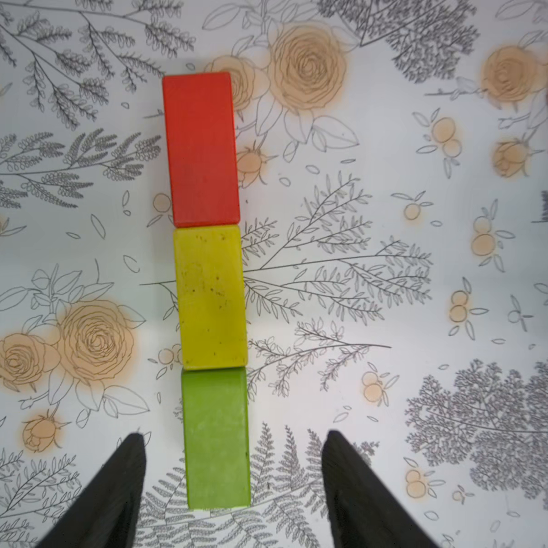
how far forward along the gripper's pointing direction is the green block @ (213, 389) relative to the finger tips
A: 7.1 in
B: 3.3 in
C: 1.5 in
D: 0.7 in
C
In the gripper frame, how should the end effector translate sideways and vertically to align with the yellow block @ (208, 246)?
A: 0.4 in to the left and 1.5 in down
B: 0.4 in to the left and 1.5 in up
B
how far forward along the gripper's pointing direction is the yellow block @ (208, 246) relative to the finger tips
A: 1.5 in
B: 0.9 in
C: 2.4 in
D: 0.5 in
C
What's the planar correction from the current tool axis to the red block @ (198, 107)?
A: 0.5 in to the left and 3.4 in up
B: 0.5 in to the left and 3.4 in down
A
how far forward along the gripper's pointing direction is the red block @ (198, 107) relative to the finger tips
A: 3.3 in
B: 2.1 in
A
